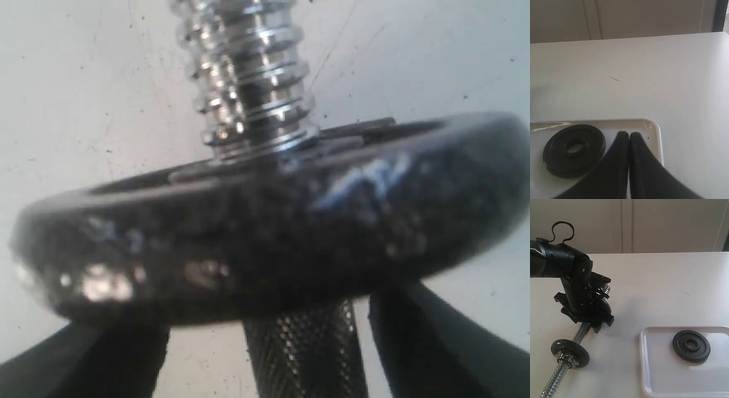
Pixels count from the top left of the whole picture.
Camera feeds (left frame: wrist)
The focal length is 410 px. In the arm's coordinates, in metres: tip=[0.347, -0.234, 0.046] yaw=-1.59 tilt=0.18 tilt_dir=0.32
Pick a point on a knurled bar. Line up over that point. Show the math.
Knurled bar: at (306, 352)
Where the gripper would land: (269, 289)
Error right in the image ≈ 0.009 m
Error up in the image ≈ 0.002 m
Image right, in the arm's axes = (cos(yaw), sin(yaw)) = (cos(-1.59), sin(-1.59)) = (-0.019, -1.000)
Image up, in the arm's axes = (-sin(yaw), cos(yaw)) = (1.000, -0.019)
Move = error right · image right + error up · image up = 0.009 · (-0.019, -1.000) + 0.002 · (1.000, -0.019) = (0.002, -0.009) m
Target = tip + move = (0.347, -0.234) + (0.002, -0.009) = (0.349, -0.243) m
Distance to move = √(0.002² + (-0.009)²) = 0.009 m
Lined up before the move (within 0.02 m)? 0.009 < 0.02, so yes
